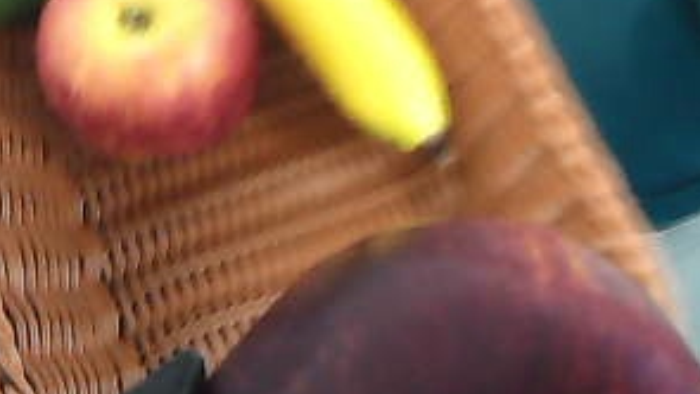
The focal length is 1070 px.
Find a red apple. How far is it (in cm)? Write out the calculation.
Pixel: (145, 27)
Opposite edges: (36, 48), (257, 48)
Size in the image = 257 - 36 = 221 px
True size ≈ 6.6 cm
Depth = focal length × true size / size in the image = 1070 × 6.6 / 221 = 32.0 cm
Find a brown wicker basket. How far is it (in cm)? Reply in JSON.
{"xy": [86, 269], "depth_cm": 36.0}
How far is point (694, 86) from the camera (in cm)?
42.7
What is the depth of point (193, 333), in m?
0.362
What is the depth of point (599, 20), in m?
0.432
